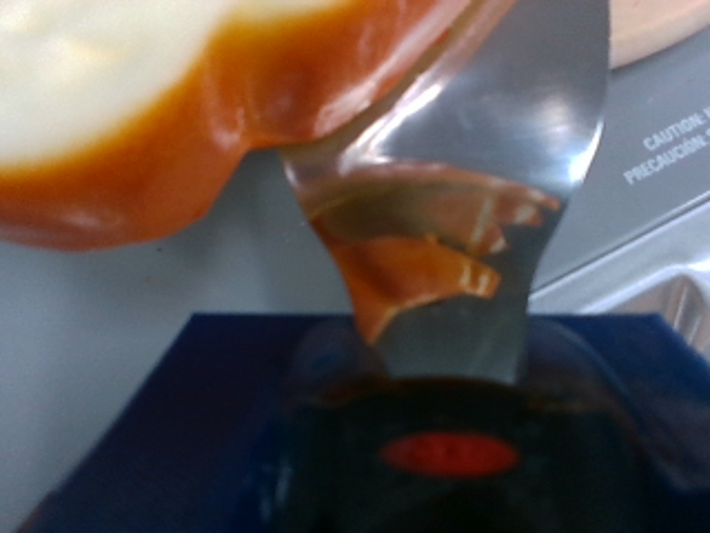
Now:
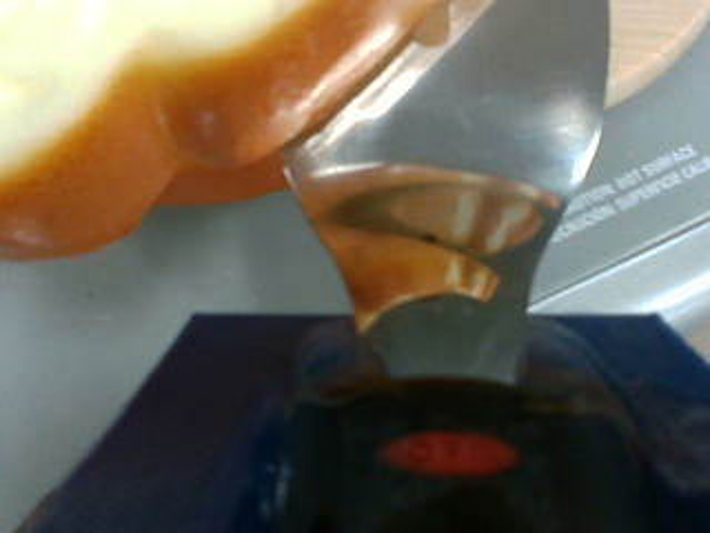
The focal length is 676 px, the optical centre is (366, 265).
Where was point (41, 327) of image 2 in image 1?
[114, 283]
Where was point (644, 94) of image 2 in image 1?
out of view
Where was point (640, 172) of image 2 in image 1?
out of view
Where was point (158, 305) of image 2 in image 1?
[233, 256]
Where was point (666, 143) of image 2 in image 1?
out of view
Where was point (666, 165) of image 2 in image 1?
out of view
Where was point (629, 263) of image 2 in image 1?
out of view
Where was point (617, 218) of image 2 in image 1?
out of view
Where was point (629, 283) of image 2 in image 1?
out of view
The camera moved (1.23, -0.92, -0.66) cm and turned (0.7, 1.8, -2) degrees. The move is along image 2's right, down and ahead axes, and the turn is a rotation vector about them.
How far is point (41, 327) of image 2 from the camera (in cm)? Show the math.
Match in image 1: (114, 283)
Lens distortion: small
Without the rotation = (114, 283) rotated by (-0.7, -1.8, 2) degrees = (89, 282)
Disparity in x = 89 - 41 = 48 px
Pixels from centre = 89 - 366 = -277 px
Depth = (focal length * move right - pixels from centre * move ahead) / disparity = (676 * 1.23 - (-277) * (-0.66)) / 48 = (831.48 - 182.82) / 48 = 648.66 / 48 = 13.5 cm
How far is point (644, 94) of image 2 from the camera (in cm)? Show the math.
Match in image 1: out of view, so can't triangulate
Estimated depth ~ 15.6 cm
